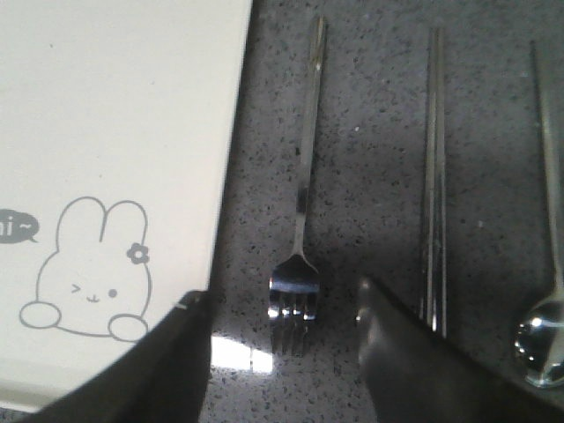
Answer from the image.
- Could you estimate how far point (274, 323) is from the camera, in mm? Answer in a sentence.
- The camera sees point (274, 323) at a depth of 217mm.
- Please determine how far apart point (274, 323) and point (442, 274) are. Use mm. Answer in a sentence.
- The distance from point (274, 323) to point (442, 274) is 90mm.
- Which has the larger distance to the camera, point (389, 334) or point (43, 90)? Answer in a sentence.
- Between point (389, 334) and point (43, 90), the more distant from the lens is point (43, 90).
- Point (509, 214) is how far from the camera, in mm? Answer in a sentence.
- Point (509, 214) is at a depth of 229mm.
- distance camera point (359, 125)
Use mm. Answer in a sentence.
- The range from the camera to point (359, 125) is 240mm.
